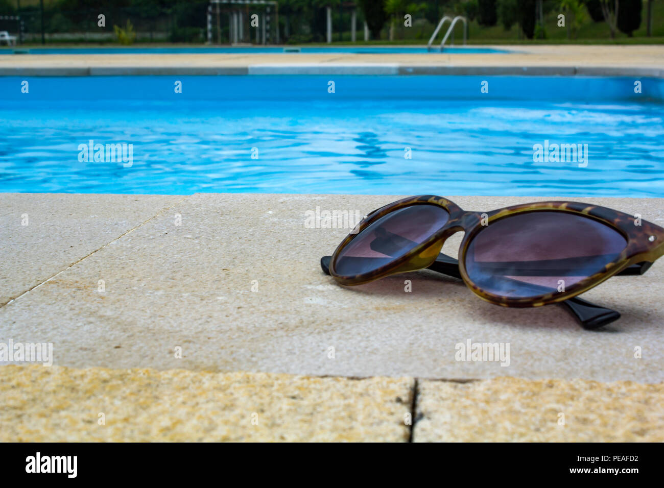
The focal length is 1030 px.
The sunglasses nose bridge appears at a camera distance of 34.8 cm.
The dark tinted lens @ (540, 253) appears at a camera distance of 33.2 cm.
The spot at pixel (381, 230) appears at a camera distance of 37.0 cm.
The spot at pixel (119, 334) appears at a camera distance of 32.3 cm.
The spot at pixel (517, 353) appears at a camera distance of 30.7 cm.
